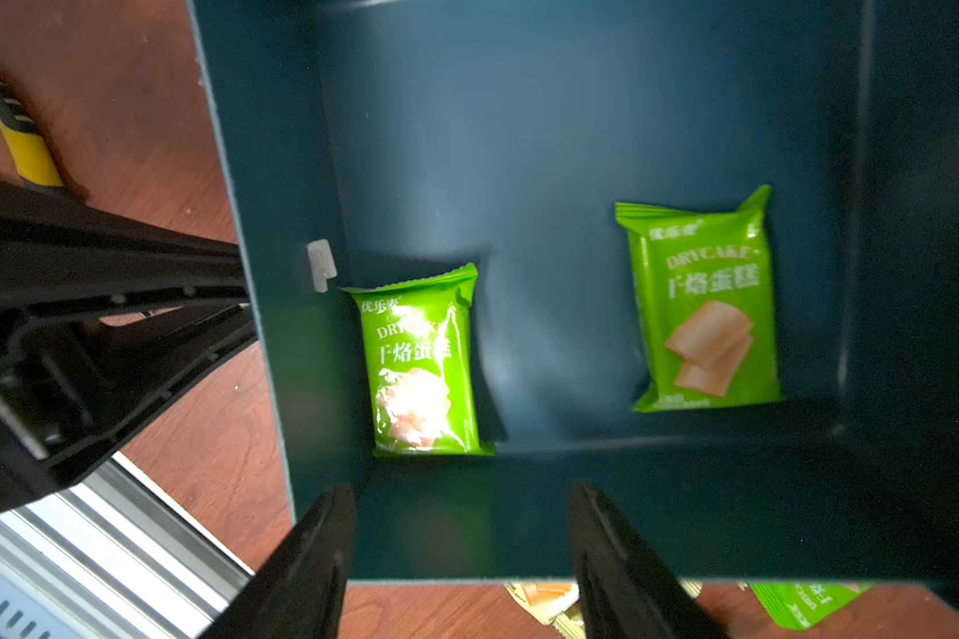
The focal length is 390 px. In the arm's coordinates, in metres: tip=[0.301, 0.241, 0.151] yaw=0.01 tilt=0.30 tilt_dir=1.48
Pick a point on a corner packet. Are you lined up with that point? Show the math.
Corner packet: at (423, 361)
Where the gripper would land: (463, 374)
Offset right in the image ≈ -0.019 m
Offset up in the image ≈ 0.006 m
Image right, in the arm's axes = (cos(yaw), sin(yaw)) = (cos(0.01), sin(0.01)) = (1.000, 0.010)
Image up, in the arm's axes = (-sin(yaw), cos(yaw)) = (-0.010, 1.000)
Move = offset right × image right + offset up × image up = -0.019 × (1.000, 0.010) + 0.006 × (-0.010, 1.000) = (-0.019, 0.006) m
Target = tip + move = (0.301, 0.241) + (-0.019, 0.006) = (0.282, 0.247) m
Distance to move = √((-0.019)² + 0.006²) = 0.01992 m
Lined up (within 0.02 m)? 0.01992 < 0.02, so yes
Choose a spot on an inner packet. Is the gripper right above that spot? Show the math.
Inner packet: at (706, 303)
Where the gripper would land: (463, 374)
Offset right in the image ≈ 0.105 m
Offset up in the image ≈ 0.035 m
Image right, in the arm's axes = (cos(yaw), sin(yaw)) = (cos(0.01), sin(0.01)) = (1.000, 0.010)
Image up, in the arm's axes = (-sin(yaw), cos(yaw)) = (-0.010, 1.000)
Move = offset right × image right + offset up × image up = 0.105 × (1.000, 0.010) + 0.035 × (-0.010, 1.000) = (0.105, 0.036) m
Target = tip + move = (0.301, 0.241) + (0.105, 0.036) = (0.406, 0.277) m
Distance to move = √(0.105² + 0.036²) = 0.111 m
Lined up (within 0.02 m)? 0.111 ≥ 0.02, so no
